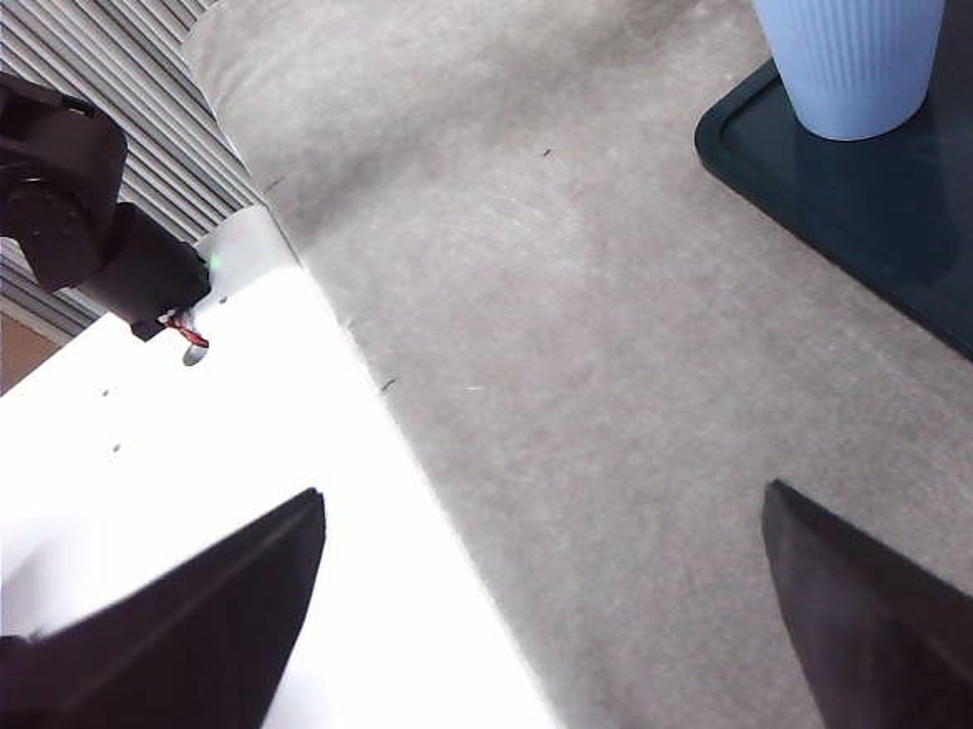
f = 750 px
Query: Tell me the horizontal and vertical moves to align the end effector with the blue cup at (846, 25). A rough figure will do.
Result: Right: 111 mm and up: 76 mm.
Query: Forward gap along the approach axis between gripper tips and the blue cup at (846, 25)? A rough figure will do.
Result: 194 mm.
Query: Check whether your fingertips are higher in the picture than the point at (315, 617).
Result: Yes.
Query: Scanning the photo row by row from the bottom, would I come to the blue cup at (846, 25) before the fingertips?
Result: No.
